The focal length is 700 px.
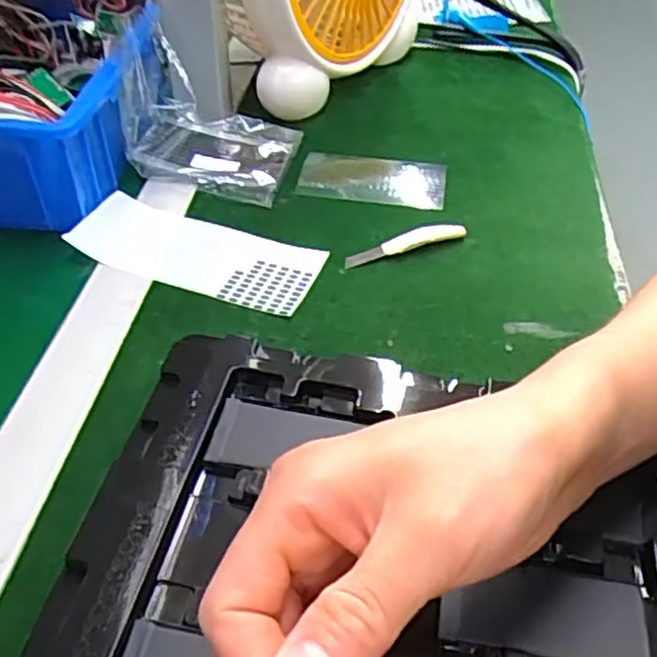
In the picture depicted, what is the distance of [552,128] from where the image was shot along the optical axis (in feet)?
1.934

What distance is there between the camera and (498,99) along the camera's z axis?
62.2 centimetres

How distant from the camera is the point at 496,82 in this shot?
0.645 m

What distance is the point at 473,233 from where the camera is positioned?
478mm

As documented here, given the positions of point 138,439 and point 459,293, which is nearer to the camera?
point 138,439

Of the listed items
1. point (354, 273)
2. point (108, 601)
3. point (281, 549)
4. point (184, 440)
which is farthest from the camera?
point (354, 273)

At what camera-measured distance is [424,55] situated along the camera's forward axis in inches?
26.56

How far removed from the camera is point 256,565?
0.622 feet

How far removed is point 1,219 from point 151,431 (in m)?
0.237

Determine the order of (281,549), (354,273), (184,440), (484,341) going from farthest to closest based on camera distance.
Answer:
(354,273) > (484,341) > (184,440) > (281,549)

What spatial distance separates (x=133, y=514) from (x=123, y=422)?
8.1 centimetres

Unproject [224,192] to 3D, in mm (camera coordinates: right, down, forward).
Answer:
(-75, -98, 502)

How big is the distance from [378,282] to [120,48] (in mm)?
240

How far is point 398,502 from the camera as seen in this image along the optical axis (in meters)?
0.194

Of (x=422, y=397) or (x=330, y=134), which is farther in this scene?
(x=330, y=134)

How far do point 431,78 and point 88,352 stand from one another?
41.6 centimetres

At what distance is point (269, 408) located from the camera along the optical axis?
335mm

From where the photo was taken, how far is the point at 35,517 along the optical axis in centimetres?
32.2

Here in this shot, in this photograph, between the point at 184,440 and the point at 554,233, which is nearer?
the point at 184,440

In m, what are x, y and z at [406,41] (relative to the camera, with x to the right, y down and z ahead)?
(0.076, -0.280, 0.683)

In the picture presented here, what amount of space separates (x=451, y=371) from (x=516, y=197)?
189 millimetres

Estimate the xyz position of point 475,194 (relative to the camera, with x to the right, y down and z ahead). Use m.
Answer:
(0.110, -0.100, 0.520)

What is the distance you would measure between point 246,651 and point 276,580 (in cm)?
1.9
